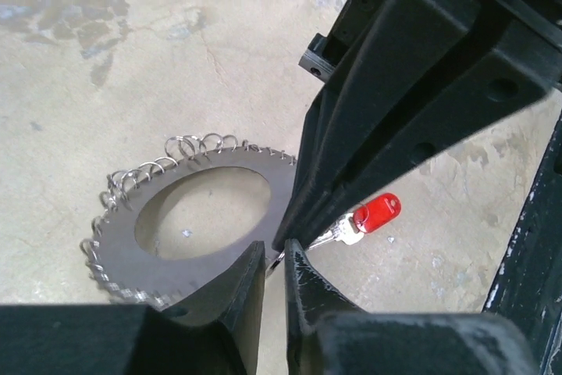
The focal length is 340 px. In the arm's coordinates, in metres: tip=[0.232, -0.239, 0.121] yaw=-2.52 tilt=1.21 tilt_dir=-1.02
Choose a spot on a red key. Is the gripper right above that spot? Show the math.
Red key: at (381, 210)
Where the gripper would land: (253, 277)
Error right in the picture ≈ 0.105 m
Error up in the picture ≈ 0.057 m
Picture right, in the arm's axes = (cos(yaw), sin(yaw)) = (cos(-2.52), sin(-2.52)) = (-0.813, -0.582)
Picture up, in the arm's axes = (-sin(yaw), cos(yaw)) = (0.582, -0.813)
Move = error right × picture right + error up × picture up = 0.105 × (-0.813, -0.582) + 0.057 × (0.582, -0.813) = (-0.052, -0.107) m
Goal = tip + move = (0.232, -0.239) + (-0.052, -0.107) = (0.180, -0.346) m
Length of the move = √((-0.052)² + (-0.107)²) = 0.119 m
Lined up (within 0.02 m)? 0.119 ≥ 0.02, so no
